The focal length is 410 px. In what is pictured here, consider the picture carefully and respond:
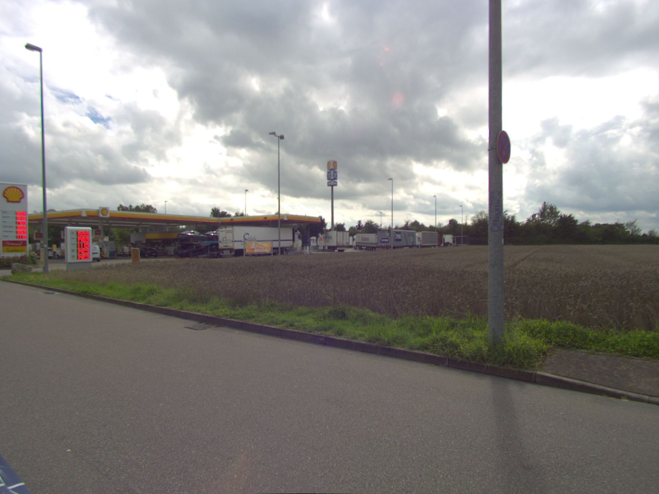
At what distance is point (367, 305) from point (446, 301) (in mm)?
1540

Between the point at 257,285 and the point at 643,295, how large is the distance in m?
7.72

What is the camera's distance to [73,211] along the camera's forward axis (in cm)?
4555

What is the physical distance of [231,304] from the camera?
922cm

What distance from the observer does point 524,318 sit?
6196 millimetres

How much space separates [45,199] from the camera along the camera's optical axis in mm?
21859

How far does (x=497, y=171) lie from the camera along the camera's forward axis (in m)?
5.41

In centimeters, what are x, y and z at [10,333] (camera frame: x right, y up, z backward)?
(-582, -154, -721)

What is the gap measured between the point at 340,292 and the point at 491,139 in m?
4.63

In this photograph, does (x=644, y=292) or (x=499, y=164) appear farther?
(x=644, y=292)

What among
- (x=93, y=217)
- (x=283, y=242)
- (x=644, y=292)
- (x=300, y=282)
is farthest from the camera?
(x=283, y=242)

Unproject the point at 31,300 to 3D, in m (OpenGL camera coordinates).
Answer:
(-9.23, -1.61, -12.29)

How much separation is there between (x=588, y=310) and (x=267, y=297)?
6.00 m

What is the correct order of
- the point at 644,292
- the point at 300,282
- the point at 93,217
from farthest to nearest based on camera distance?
the point at 93,217, the point at 300,282, the point at 644,292

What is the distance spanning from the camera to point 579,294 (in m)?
6.57

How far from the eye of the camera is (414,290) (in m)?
8.04

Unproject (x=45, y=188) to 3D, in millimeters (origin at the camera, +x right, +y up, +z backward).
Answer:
(-15627, 3122, -21828)

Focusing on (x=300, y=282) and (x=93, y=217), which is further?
(x=93, y=217)

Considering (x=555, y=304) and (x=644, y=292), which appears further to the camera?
(x=644, y=292)

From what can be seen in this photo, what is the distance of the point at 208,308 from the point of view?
9.28 metres

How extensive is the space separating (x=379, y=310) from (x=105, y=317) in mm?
6205

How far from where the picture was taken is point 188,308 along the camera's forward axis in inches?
367

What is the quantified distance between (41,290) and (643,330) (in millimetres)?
18097
